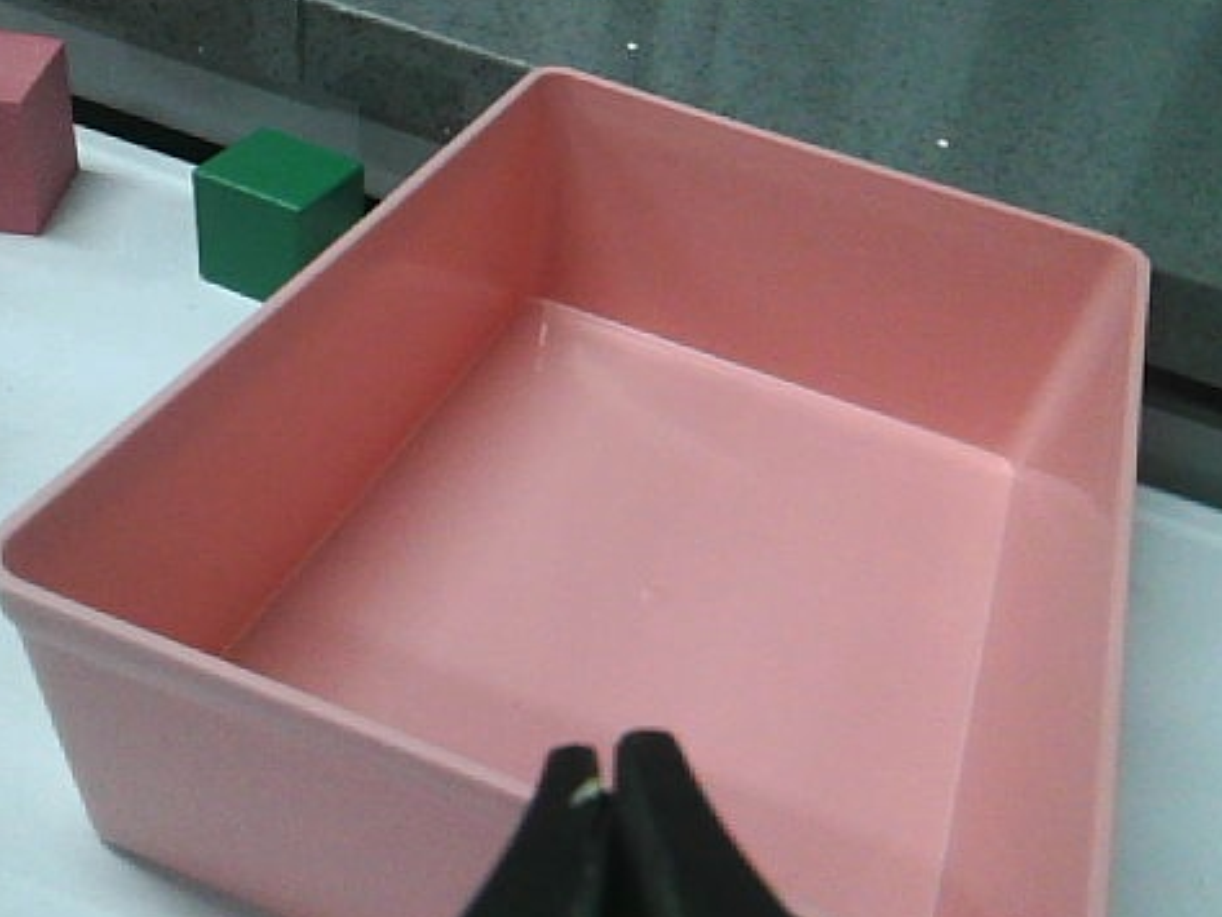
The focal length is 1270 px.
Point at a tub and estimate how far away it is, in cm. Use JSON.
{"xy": [564, 546], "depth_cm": 43.4}
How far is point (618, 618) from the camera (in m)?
0.41
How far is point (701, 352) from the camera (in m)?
0.54
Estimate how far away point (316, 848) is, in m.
0.29
